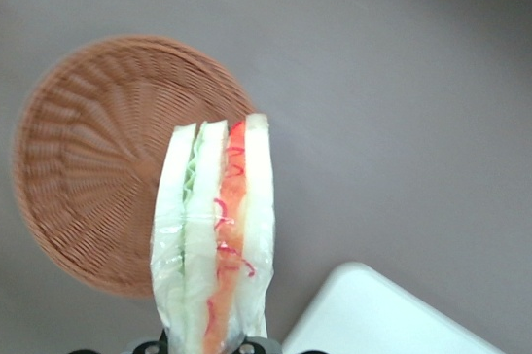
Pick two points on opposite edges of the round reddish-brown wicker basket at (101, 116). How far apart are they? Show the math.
True size ≈ 28.2 cm
Edges: (54, 260), (176, 42)
Apparent size = √((176 − 54)² + (260 − 42)²) = 250 px
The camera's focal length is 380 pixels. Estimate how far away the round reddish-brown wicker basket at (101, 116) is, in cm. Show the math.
Distance = focal length × true size ÷ apparent size = 380 × 28.2 ÷ 250 = 42.9 cm
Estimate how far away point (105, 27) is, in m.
0.460
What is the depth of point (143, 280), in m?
0.442
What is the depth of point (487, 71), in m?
0.443
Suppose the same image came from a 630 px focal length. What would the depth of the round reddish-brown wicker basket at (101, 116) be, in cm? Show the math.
Distance = focal length × true size ÷ apparent size = 630 × 28.2 ÷ 250 = 71.1 cm
